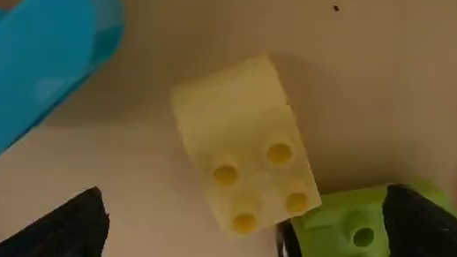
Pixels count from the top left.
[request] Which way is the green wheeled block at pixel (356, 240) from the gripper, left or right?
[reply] From what I can see, right.
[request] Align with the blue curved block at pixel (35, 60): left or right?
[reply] Left!
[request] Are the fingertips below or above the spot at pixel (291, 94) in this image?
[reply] The fingertips appear below the spot at pixel (291, 94) in the image.
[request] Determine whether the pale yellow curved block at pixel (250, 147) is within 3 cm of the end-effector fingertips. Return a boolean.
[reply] true
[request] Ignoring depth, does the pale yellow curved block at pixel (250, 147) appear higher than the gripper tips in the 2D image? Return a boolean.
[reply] True.
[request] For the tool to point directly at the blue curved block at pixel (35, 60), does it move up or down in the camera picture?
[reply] Camera frame says up.
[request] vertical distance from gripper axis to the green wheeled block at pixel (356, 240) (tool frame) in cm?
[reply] Nudge it 2.5 cm down.
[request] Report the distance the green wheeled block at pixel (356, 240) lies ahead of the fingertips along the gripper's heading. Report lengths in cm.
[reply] 0.8 cm from the fingertips.
